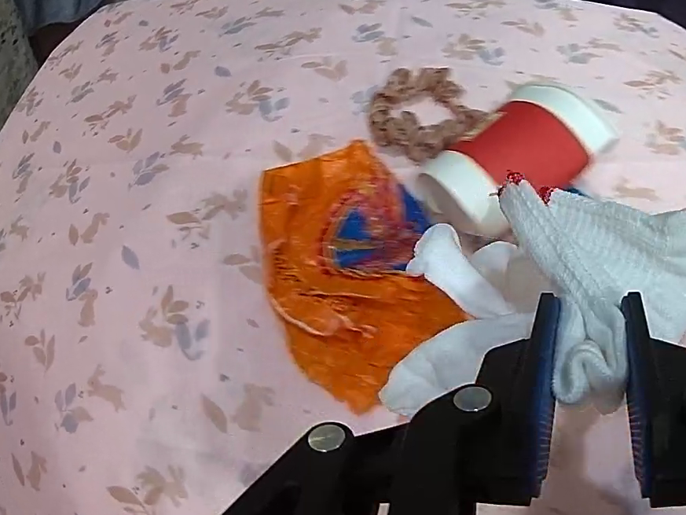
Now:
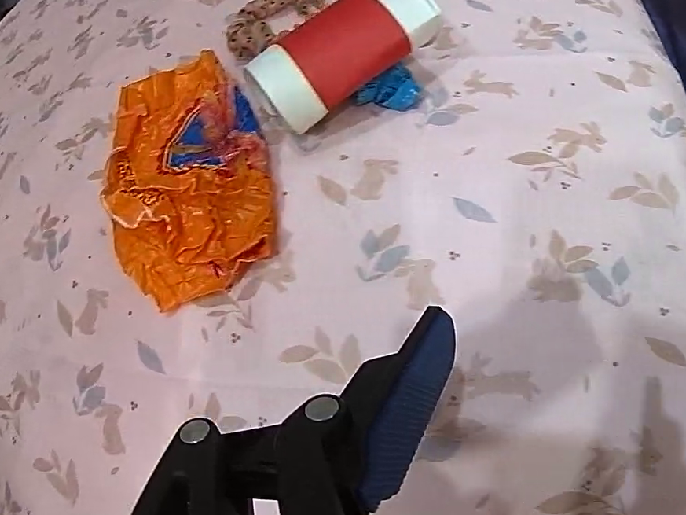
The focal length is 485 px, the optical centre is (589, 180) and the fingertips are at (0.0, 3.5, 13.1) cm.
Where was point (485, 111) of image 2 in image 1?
[635, 216]
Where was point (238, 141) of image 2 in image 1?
[415, 243]
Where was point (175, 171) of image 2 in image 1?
[360, 275]
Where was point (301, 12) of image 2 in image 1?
[439, 100]
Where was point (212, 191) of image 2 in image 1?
[406, 297]
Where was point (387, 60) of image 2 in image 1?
[570, 174]
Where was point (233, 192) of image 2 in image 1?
[426, 297]
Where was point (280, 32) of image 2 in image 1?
[433, 127]
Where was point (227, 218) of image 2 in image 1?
[423, 323]
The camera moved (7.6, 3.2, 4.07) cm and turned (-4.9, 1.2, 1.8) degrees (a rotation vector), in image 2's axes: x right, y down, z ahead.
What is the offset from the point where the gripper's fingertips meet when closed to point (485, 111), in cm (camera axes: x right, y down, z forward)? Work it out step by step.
Match in image 1: (635, 216)
Lens distortion: small
Without the rotation = (635, 216) rotated by (4.9, -1.2, -1.8) degrees = (625, 173)
Parallax in x = 625 - 485 = 140 px
Pixels from centre = 625 - 589 = 36 px
Depth = (focal length · move right - pixels from centre · move ahead) / parallax = (485 · 7.6 - 36 · 4.07) / 140 = (3686 - 146.52) / 140 = 3539.48 / 140 = 25.3 cm
Right of the camera ≈ -5.6 cm
Down from the camera ≈ -3.7 cm
Offset = (right, down, depth) - fingertips = (-5.6, -3.7, 25.3) - (0.0, 3.5, 13.1) = (-5.6, -7.2, 12.2) cm
Between the fingers? no
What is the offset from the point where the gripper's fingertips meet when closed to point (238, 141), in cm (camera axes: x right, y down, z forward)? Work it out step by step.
Match in image 1: (415, 243)
Lens distortion: too large to triangulate
Depth by eye ≈ 18.0 cm
Right of the camera ≈ -16.2 cm
Down from the camera ≈ -1.8 cm
Offset = (right, down, depth) - fingertips = (-16.2, -1.8, 18.0) - (0.0, 3.5, 13.1) = (-16.2, -5.3, 4.9) cm
Between the fingers? no
